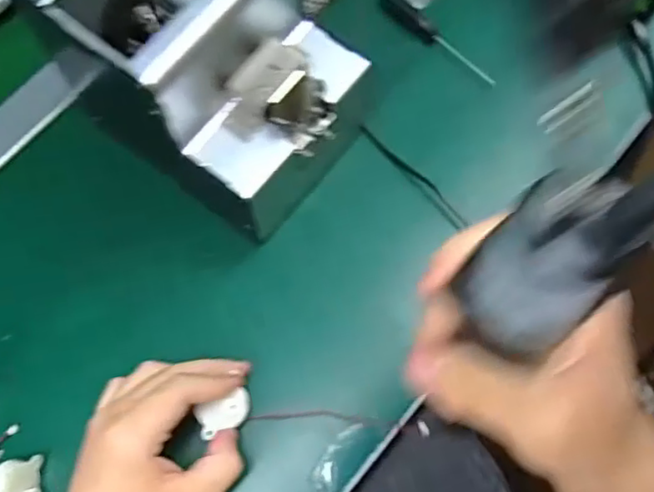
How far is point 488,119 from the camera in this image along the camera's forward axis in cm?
50.1

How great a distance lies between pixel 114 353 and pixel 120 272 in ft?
0.202

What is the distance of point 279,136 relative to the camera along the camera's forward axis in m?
0.396

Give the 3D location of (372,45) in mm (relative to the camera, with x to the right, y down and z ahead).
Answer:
(36, -160, 524)

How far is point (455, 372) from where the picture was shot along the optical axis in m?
0.246

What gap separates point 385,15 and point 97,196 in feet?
0.883

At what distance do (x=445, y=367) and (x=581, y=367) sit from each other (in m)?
0.052

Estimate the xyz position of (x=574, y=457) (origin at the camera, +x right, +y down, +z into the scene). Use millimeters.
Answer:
(97, 83, 250)

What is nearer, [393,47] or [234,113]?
[234,113]

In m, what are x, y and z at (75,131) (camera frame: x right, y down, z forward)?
(-0.197, -0.089, 0.502)

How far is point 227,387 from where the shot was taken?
0.388 metres

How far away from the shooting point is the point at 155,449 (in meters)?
0.348

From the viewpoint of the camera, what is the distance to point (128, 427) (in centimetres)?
34.2

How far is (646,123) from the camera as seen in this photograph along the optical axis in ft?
1.590

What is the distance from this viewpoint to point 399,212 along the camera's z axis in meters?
0.467

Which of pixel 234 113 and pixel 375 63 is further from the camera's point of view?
pixel 375 63

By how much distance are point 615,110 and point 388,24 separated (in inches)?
7.38

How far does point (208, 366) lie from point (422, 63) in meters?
0.289

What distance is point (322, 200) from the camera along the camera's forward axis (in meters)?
0.465

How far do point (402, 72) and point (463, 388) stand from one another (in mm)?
331
